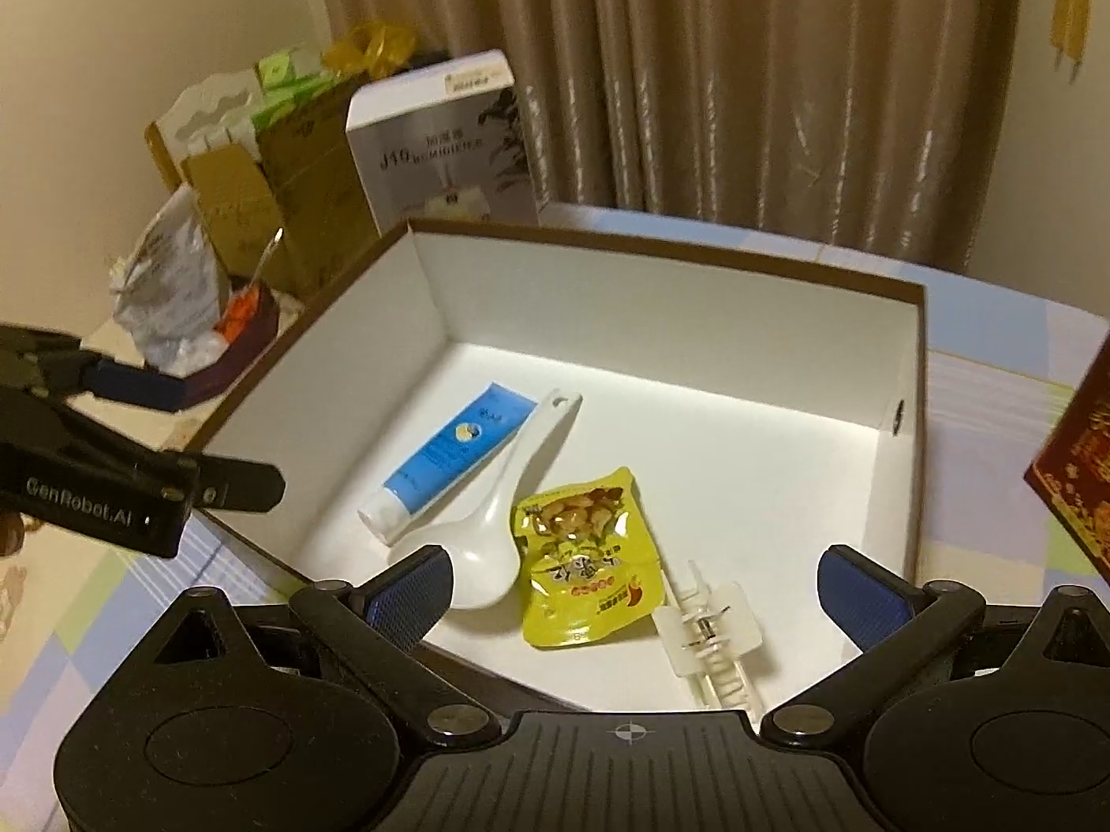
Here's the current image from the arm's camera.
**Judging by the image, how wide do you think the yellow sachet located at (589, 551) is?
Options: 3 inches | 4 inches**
3 inches

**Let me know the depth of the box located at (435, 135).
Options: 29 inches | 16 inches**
16 inches

